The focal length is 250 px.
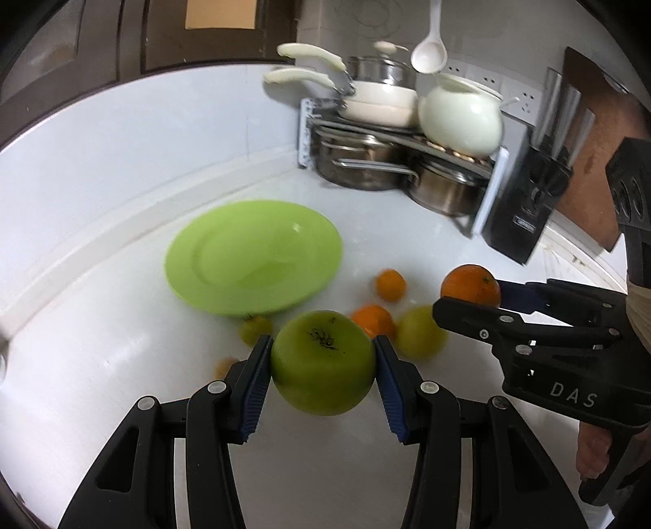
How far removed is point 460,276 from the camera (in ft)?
0.439

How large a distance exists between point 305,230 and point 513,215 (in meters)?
0.348

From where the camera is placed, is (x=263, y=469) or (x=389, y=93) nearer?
(x=263, y=469)

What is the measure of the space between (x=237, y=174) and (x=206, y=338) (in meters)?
0.335

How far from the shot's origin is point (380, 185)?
46.9cm

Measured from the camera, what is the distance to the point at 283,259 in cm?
30.1

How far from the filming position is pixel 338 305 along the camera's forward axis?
0.855ft

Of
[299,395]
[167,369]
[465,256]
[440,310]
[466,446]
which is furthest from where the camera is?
[465,256]

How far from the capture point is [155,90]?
229 millimetres

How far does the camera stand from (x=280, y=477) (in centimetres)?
13.6

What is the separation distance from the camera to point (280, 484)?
0.132m

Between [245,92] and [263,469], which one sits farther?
[245,92]

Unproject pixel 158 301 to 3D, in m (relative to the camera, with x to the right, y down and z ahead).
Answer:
(-0.189, 0.030, 0.243)

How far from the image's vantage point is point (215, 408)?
66mm

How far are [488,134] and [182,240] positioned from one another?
478mm

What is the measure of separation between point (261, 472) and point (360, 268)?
245 millimetres

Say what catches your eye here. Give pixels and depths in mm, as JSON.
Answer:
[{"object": "empty lime-green plate", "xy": [252, 256], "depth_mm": 302}, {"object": "black knife block", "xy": [529, 199], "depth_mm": 290}, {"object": "white pot", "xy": [459, 115], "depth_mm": 279}, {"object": "green apple", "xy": [323, 362], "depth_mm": 93}]

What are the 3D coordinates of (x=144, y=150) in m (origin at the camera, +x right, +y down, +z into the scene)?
(-0.272, -0.191, 0.274)
